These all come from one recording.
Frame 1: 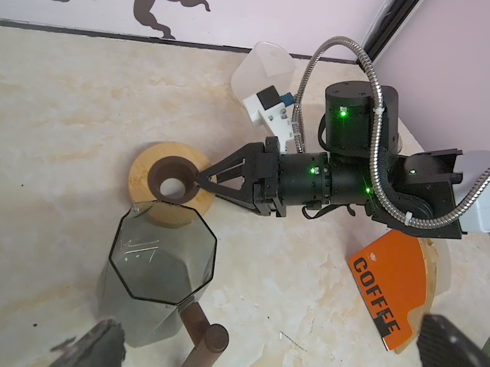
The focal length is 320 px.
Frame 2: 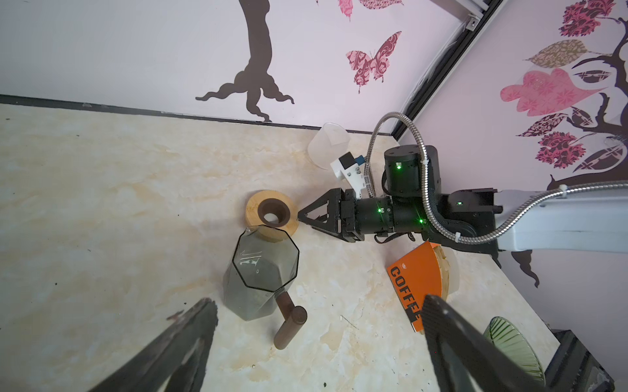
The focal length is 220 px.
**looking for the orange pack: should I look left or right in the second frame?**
right

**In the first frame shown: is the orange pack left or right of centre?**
right

